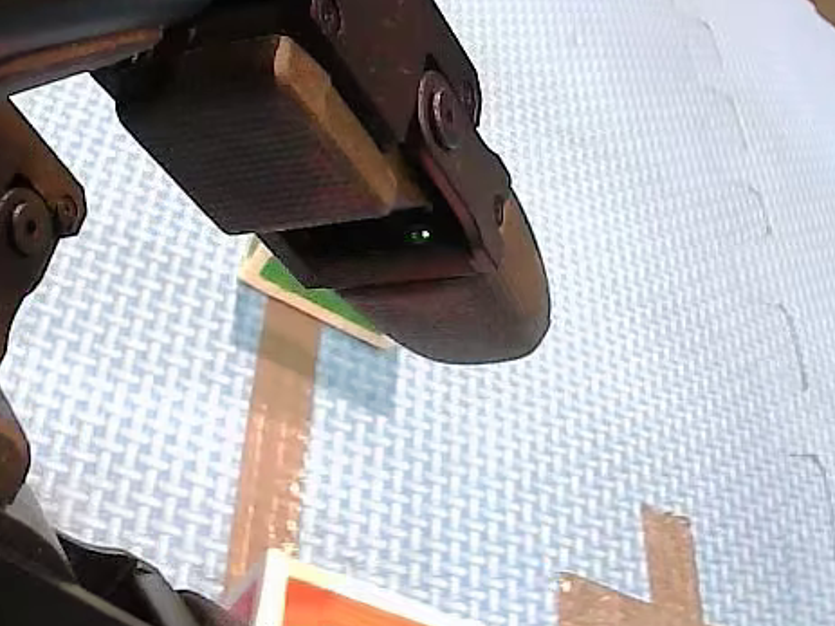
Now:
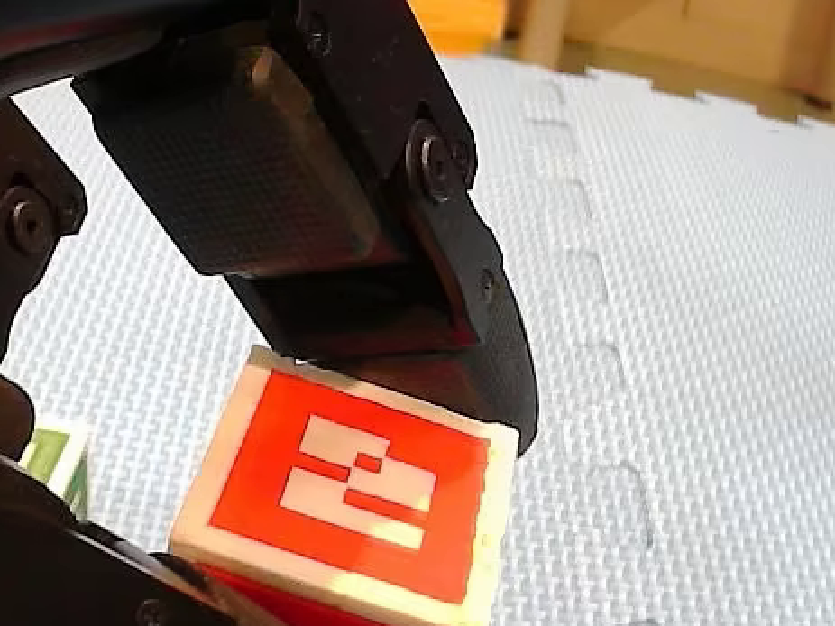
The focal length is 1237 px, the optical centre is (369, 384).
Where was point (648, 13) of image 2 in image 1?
out of view
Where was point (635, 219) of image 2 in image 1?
[754, 81]
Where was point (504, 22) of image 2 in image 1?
out of view
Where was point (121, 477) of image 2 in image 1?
hidden
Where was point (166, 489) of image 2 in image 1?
hidden
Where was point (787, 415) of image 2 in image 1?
out of view
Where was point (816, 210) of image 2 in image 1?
out of view
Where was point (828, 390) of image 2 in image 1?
out of view
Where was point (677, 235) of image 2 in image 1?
[785, 109]
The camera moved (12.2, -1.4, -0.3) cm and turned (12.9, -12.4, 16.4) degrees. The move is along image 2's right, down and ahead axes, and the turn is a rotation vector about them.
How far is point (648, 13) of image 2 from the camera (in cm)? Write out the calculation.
In image 1: out of view, so can't triangulate
Depth ≈ 219.7 cm
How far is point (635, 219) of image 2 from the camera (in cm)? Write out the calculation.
In image 1: (754, 81)
Lens distortion: too large to triangulate
Depth ≈ 42.4 cm
